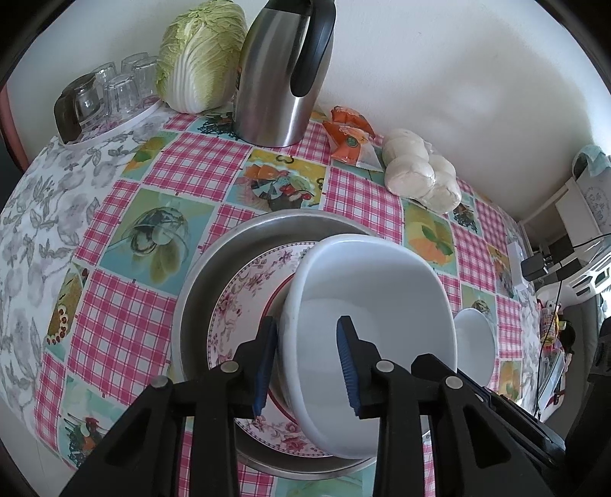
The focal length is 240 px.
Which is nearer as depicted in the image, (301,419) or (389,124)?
(301,419)

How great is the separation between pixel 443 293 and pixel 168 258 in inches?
9.92

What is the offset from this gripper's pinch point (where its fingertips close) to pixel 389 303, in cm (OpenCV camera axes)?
(6.0, -0.6, 2.4)

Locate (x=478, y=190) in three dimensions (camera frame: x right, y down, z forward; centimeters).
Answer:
(50.1, -20.9, 51.5)

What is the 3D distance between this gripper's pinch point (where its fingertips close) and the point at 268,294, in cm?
7.5

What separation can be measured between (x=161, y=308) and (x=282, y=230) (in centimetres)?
14.3

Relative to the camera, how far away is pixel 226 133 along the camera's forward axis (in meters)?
0.32

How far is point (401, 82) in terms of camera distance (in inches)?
13.38

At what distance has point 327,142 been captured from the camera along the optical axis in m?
0.37

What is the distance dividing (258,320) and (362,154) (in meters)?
0.28

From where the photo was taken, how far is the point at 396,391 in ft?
0.21

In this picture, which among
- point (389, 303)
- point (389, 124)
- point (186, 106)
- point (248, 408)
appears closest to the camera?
point (248, 408)

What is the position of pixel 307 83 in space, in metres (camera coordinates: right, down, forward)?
(0.003, -0.193, 0.199)

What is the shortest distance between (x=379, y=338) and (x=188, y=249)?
206 mm

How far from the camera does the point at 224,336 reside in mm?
163

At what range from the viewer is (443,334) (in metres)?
0.13

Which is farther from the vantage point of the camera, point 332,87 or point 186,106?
point 332,87

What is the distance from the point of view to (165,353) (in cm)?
18.3

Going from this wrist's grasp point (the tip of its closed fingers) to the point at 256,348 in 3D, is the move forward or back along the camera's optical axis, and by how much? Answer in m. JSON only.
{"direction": "back", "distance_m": 0.039}

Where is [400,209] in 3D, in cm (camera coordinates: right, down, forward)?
(15.0, -8.3, 33.8)

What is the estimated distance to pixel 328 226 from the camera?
0.732ft

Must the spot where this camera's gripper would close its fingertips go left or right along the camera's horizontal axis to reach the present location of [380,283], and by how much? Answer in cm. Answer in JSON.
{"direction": "right", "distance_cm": 5.1}

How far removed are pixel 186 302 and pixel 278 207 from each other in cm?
16.9

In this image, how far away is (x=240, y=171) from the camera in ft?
0.95

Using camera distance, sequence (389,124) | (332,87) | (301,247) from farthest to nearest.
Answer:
(389,124)
(332,87)
(301,247)

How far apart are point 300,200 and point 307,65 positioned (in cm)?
16.9

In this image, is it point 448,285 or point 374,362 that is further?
point 448,285
